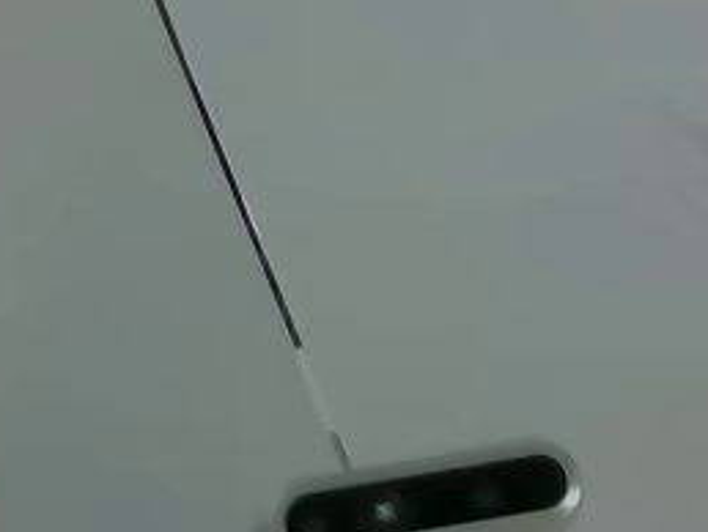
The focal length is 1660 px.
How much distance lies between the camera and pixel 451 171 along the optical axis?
32.27 inches

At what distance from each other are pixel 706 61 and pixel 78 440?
0.359m

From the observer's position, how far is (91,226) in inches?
31.57

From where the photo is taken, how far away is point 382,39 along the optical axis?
2.716ft

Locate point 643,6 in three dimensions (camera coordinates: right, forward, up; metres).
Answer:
(0.142, 0.839, 0.127)

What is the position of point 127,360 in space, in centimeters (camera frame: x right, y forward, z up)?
(-10.9, 79.2, -4.5)

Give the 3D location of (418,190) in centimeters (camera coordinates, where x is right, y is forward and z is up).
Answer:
(3.1, 81.7, 3.7)

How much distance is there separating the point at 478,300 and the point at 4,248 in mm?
231

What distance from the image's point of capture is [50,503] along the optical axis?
2.549 feet

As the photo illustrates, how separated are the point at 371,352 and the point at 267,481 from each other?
80 millimetres

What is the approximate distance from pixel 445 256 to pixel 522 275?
39 millimetres

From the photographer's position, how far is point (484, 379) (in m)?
0.805

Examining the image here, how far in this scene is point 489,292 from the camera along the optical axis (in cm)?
81.2

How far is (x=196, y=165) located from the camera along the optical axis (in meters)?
0.811

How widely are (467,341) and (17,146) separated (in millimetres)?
238

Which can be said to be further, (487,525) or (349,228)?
(349,228)

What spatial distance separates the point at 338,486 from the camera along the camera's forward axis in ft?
1.724

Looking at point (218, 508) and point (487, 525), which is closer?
point (487, 525)

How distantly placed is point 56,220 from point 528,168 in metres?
0.232

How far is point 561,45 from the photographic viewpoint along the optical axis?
32.82 inches
